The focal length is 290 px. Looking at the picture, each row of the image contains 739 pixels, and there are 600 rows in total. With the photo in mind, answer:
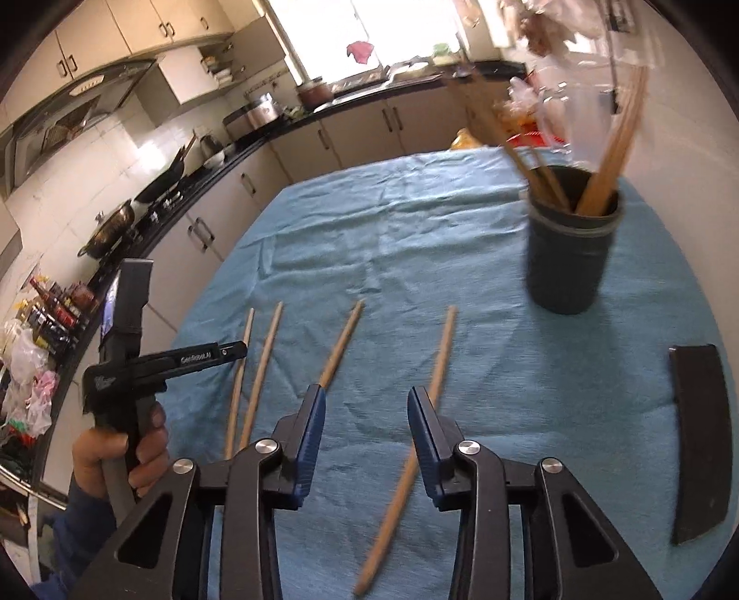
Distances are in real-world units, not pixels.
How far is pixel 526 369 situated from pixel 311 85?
1.91 meters

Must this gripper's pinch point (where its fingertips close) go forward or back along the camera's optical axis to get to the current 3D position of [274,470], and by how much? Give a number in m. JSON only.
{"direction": "back", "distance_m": 0.056}

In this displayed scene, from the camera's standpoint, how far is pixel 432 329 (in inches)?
9.27

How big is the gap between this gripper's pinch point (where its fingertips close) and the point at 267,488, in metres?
0.07

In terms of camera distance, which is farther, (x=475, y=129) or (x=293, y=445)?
(x=475, y=129)

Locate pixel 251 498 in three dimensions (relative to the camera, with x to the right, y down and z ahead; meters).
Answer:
(-0.029, 0.045, 0.057)

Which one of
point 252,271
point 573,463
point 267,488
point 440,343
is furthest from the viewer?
point 252,271

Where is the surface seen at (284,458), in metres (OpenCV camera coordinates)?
(-0.024, 0.042, 0.077)

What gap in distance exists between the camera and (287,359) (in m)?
0.27

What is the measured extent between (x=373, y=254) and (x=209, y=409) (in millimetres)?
254

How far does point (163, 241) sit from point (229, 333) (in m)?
0.86

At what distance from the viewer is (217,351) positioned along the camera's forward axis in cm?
21.2

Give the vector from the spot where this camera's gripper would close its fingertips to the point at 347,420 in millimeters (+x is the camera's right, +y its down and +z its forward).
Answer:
(-14, 41, 80)

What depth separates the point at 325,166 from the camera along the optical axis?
144.8 centimetres

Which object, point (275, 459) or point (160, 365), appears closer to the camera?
point (275, 459)

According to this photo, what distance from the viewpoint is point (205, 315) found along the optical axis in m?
0.38

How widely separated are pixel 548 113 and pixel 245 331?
1.24m

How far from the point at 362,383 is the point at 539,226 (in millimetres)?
180

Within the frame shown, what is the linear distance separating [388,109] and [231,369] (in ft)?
4.55

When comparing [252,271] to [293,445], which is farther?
[252,271]

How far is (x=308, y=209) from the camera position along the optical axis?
0.47 metres

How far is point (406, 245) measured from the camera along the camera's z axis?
312 mm

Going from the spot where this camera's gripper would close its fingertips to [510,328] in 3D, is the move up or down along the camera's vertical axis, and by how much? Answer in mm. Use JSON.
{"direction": "up", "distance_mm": 29}

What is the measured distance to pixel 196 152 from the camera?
4.521 ft

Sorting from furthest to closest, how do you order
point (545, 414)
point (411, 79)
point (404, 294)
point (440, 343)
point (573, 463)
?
point (411, 79) > point (404, 294) > point (440, 343) > point (545, 414) > point (573, 463)

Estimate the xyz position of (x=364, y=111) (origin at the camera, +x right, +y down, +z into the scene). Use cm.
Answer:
(0.0, -104.0, 114.0)

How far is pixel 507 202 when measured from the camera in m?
0.30
